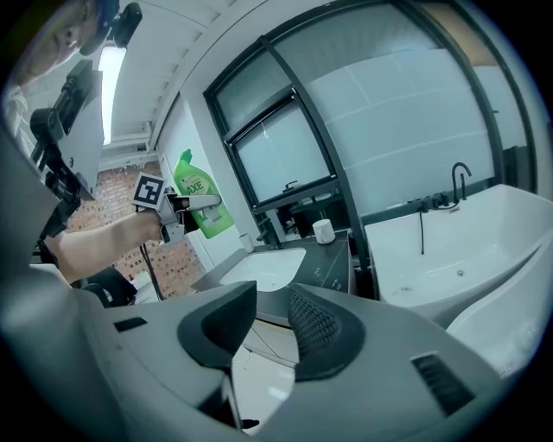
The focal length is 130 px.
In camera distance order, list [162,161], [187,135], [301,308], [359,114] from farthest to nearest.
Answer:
[162,161] > [187,135] > [359,114] > [301,308]

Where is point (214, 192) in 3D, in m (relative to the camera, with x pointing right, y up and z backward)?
(-0.147, 0.067, -0.303)

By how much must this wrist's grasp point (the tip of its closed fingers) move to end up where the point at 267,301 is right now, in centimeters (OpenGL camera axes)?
(-1.4, -20.4, -26.2)

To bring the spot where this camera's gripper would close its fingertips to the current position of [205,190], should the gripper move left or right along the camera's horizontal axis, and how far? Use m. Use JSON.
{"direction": "left", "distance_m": 0.161}

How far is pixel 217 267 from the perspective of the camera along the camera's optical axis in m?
0.808

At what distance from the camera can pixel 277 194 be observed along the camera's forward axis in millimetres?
1274

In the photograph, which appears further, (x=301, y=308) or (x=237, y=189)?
(x=237, y=189)

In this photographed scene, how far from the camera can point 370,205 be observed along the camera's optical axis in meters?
0.926

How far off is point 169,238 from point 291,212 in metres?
1.217

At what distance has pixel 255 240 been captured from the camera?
1363 millimetres

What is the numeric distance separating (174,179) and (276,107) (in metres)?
1.118

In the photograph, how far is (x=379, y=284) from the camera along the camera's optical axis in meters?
0.413

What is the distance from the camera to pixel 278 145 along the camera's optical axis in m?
1.086

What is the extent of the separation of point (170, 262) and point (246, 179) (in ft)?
5.579

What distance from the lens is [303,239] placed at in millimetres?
711

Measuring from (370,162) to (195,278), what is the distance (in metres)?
2.717

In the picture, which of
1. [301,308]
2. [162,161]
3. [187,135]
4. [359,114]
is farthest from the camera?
[162,161]

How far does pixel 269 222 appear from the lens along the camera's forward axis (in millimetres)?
730

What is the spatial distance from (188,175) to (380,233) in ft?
3.395

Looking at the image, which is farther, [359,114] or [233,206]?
[233,206]

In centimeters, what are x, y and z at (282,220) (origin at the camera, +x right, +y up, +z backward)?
(9.1, -0.9, -149.5)

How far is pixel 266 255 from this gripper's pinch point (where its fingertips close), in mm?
655

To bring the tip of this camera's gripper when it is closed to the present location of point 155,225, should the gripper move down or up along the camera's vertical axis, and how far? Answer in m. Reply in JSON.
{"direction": "up", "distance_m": 0.041}

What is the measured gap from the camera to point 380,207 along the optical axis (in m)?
0.890

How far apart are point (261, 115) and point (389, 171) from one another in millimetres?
1159

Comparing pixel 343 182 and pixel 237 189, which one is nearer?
pixel 343 182

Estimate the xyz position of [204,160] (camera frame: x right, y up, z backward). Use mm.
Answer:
(-671, 575, -1101)
